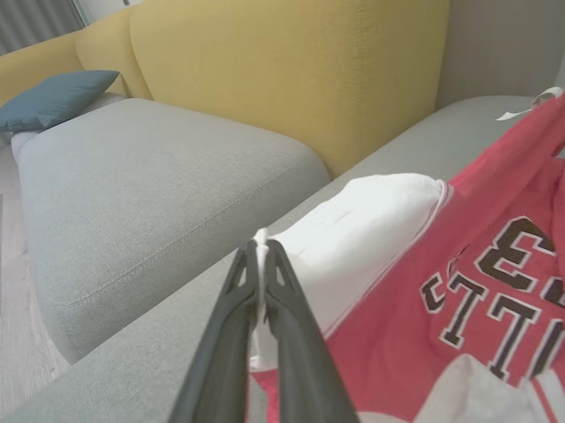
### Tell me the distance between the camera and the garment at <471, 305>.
0.211 m.

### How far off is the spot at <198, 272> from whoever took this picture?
Roughly 0.433 m from the viewpoint.

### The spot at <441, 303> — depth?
It's roughly 0.209 m from the lens.

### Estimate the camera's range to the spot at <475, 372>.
Roughly 0.174 m from the viewpoint.

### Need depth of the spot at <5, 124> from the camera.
Looks like 1.140 m.

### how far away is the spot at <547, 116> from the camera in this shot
Roughly 0.256 m from the viewpoint.

